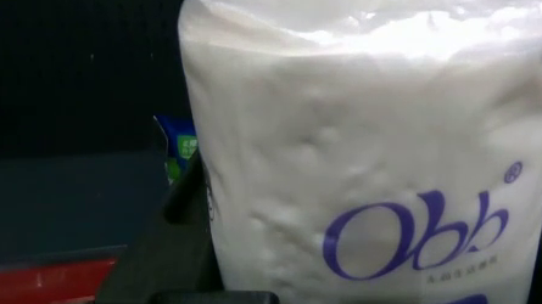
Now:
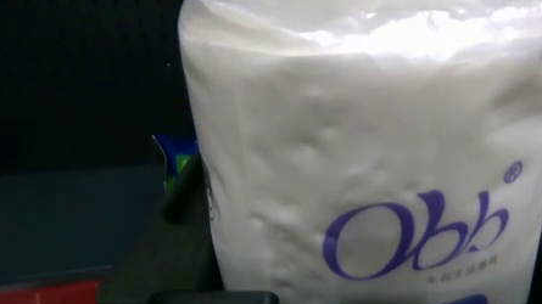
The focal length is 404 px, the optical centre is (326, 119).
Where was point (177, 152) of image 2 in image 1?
[178, 132]
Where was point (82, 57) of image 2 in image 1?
[81, 44]
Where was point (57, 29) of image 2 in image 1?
[57, 16]
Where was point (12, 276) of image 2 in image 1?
[13, 256]
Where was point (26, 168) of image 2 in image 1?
[25, 153]
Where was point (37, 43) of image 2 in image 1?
[36, 29]
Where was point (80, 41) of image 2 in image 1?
[80, 28]
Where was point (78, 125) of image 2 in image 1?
[77, 113]
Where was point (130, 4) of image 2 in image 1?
out of view
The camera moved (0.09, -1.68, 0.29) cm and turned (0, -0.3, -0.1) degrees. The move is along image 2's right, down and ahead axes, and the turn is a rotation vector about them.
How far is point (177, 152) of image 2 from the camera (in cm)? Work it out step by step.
Same point in image 1: (178, 132)
Lens distortion: small
Corrected for the turn = (178, 132) rotated by (0, 0.3, 0.1) degrees = (180, 132)
Disparity in y = 132 − 152 = -20 px
Pixels from centre = 132 − 119 = 13 px
Depth = (focal length × move down − pixels from centre × move ahead) ÷ disparity = (404 × (-1.68) − 13 × 0.29) ÷ (-20) = (-678.72 − 3.77) ÷ (-20) = -682.49 ÷ (-20) = 34.1 cm
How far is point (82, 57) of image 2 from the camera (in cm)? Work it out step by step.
Same point in image 1: (81, 44)
Lens distortion: small
Corrected for the turn = (81, 44) rotated by (0, 0.3, 0.1) degrees = (84, 44)
Disparity in y = 44 − 57 = -13 px
Pixels from centre = 44 − 119 = -75 px
Depth = (focal length × move down − pixels from centre × move ahead) ÷ disparity = (404 × (-1.68) − (-75) × 0.29) ÷ (-13) = (-678.72 − (-21.75)) ÷ (-13) = -656.97 ÷ (-13) = 50.5 cm
